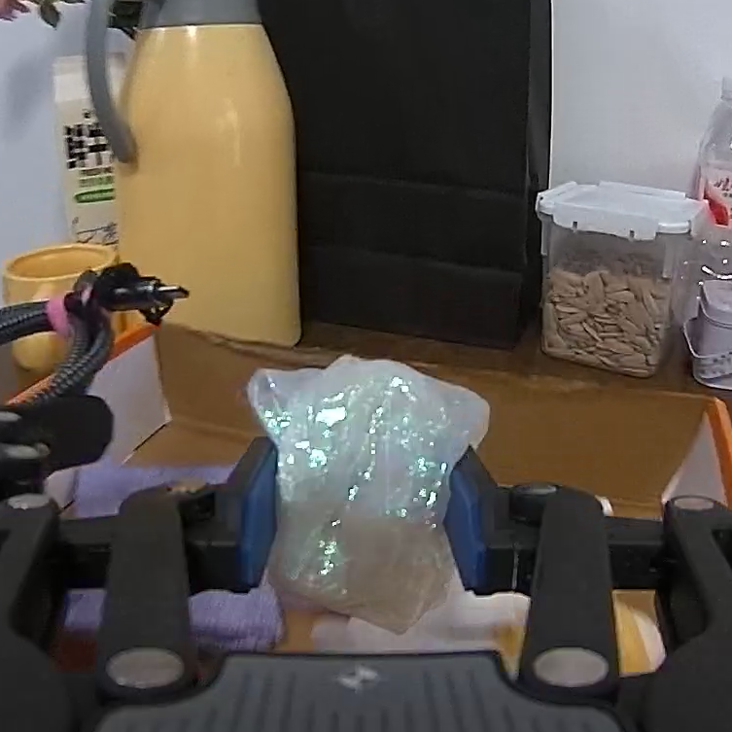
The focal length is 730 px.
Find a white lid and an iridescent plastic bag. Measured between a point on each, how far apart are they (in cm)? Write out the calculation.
White lid: pixel (638, 212), depth ≈ 49.7 cm
Iridescent plastic bag: pixel (372, 435), depth ≈ 13.7 cm
Difference across the image ≈ 21.4 cm
Depth difference = 49.7 - 13.7 = 36.0 cm
Straight-line distance = √(difference across the image² + depth difference²) = √(21.4² + 36.0²) = 41.9 cm
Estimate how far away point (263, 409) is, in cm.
14.1
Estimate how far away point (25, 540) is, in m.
0.077
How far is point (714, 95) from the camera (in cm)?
56.7
